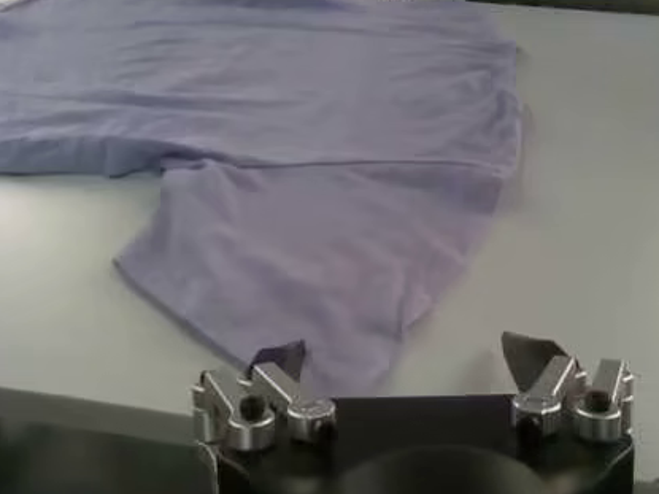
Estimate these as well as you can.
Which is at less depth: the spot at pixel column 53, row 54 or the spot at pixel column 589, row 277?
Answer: the spot at pixel column 589, row 277
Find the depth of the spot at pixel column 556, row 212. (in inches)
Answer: 12.7 inches
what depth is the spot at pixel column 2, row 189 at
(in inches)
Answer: 14.4 inches
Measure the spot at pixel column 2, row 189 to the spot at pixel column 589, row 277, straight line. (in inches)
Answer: 14.6 inches
